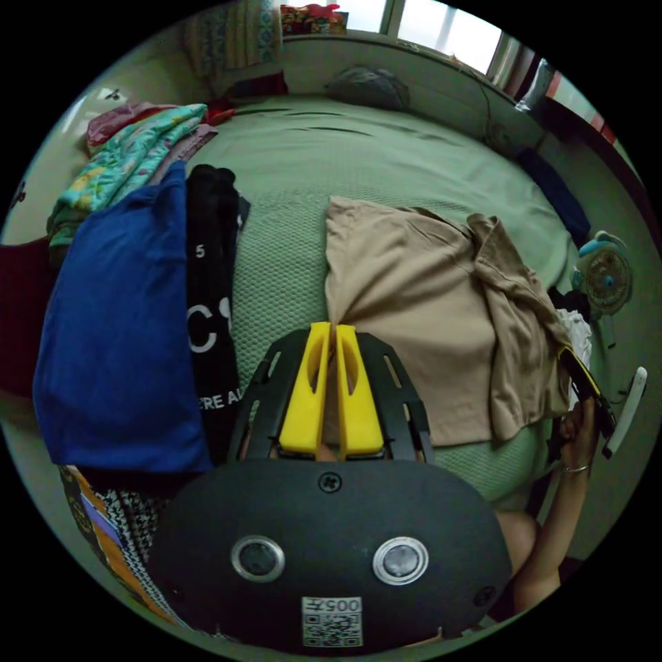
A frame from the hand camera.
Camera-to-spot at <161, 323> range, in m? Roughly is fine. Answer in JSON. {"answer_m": 0.11}
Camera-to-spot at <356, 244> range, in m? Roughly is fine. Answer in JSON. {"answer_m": 0.22}
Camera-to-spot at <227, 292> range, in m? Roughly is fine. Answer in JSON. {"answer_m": 0.15}
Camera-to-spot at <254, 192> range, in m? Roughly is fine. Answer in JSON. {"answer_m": 0.25}
